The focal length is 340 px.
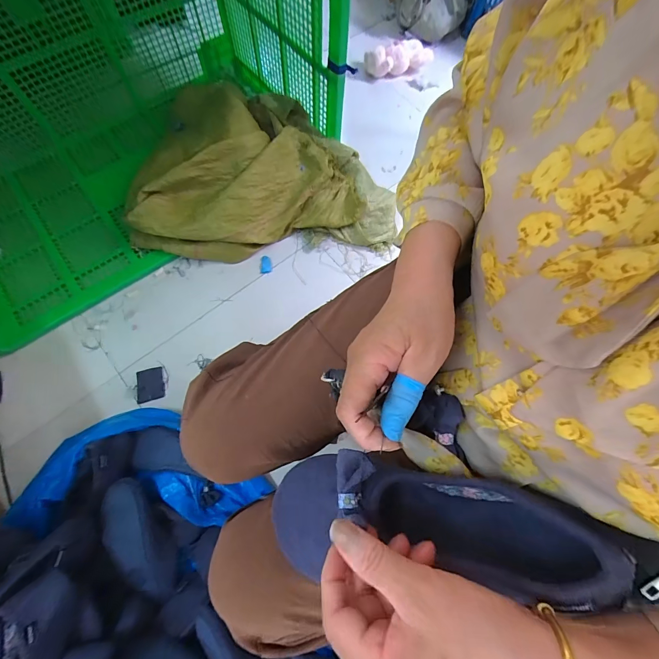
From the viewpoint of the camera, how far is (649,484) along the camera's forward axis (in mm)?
160

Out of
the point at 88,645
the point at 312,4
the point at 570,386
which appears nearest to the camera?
the point at 570,386

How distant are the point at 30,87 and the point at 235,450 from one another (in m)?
1.157

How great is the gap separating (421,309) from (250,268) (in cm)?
76.7

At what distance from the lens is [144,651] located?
1.827ft

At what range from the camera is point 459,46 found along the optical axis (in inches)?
48.44

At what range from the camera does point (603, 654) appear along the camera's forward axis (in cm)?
17.2

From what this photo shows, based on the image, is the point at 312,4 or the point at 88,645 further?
the point at 312,4

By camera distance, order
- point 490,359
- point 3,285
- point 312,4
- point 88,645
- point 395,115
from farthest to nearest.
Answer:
point 395,115, point 3,285, point 312,4, point 88,645, point 490,359

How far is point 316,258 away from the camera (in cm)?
94.3

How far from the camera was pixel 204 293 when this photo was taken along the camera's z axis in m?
0.895

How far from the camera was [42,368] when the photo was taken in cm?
81.3

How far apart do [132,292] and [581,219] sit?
0.968 meters

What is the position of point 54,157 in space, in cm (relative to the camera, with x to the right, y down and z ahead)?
(-82.2, -51.3, 100.2)

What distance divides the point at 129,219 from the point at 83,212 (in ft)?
0.770

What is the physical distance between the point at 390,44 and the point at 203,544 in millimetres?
1564

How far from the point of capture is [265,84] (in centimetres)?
114.2

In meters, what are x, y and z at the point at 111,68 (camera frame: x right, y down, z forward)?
(-0.618, -0.740, 0.953)

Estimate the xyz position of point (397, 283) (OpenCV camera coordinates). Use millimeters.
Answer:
(53, -36, 263)

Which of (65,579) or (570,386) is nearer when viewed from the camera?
(570,386)

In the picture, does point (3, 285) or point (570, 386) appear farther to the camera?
point (3, 285)

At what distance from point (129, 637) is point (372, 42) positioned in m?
1.892

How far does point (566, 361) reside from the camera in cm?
18.1
